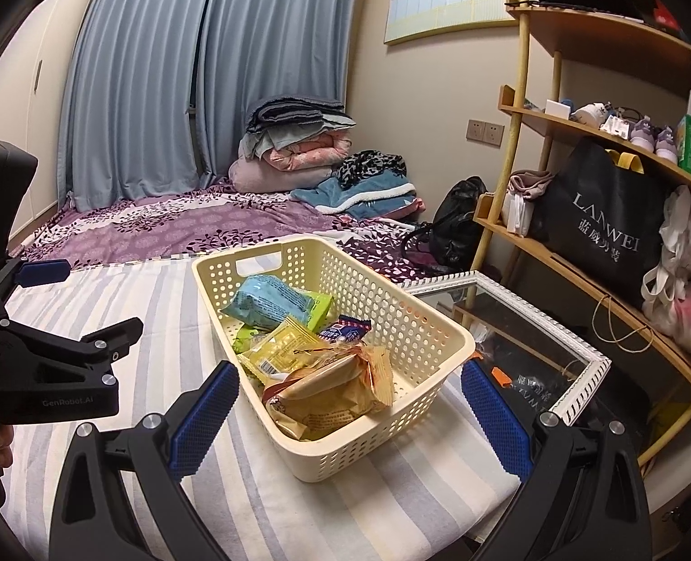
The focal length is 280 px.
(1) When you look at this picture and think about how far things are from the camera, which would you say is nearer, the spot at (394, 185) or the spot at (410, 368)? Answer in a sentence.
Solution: For the spot at (394, 185) versus the spot at (410, 368), closer to the camera is the spot at (410, 368).
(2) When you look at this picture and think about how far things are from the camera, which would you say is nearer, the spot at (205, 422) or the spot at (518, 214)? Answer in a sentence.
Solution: For the spot at (205, 422) versus the spot at (518, 214), closer to the camera is the spot at (205, 422).
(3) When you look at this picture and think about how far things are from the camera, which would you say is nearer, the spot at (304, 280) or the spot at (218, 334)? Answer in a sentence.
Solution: For the spot at (304, 280) versus the spot at (218, 334), closer to the camera is the spot at (218, 334).
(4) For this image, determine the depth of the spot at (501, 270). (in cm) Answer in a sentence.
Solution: The estimated depth of the spot at (501, 270) from the camera is 89.7 centimeters.
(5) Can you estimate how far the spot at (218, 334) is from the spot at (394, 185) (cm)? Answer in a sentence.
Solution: The distance from the spot at (394, 185) to the spot at (218, 334) is 120.3 centimeters.
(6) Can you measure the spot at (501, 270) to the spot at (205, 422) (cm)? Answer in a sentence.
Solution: The spot at (501, 270) and the spot at (205, 422) sit about 102.6 centimeters from each other.
